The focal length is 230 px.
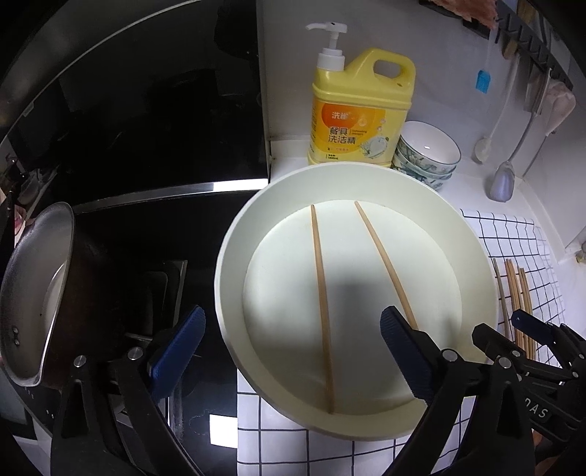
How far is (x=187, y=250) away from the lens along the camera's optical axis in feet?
0.93

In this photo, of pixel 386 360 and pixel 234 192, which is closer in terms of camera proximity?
pixel 386 360

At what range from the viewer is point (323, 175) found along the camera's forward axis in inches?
10.36

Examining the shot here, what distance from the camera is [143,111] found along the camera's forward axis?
0.22 meters

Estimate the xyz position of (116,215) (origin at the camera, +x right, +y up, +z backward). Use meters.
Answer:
(-0.331, 0.056, -0.324)

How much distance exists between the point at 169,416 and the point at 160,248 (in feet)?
0.74

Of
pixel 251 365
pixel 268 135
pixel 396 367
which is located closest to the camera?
pixel 251 365

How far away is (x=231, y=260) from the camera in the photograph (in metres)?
0.20

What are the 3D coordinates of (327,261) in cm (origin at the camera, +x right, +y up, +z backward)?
(3.8, -1.9, -24.7)

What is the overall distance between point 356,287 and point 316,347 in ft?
0.25

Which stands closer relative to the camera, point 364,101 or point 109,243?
point 364,101

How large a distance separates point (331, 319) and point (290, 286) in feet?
0.18

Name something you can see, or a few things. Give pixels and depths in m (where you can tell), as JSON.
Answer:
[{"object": "cream plate", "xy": [234, 256], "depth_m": 0.208}, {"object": "metal pot", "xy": [33, 300]}]

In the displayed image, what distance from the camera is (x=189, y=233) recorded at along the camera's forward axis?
0.30 m

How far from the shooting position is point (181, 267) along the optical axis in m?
0.27

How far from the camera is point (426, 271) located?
242 mm

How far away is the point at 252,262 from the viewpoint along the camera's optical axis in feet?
0.80

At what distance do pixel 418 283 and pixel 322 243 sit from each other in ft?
0.41
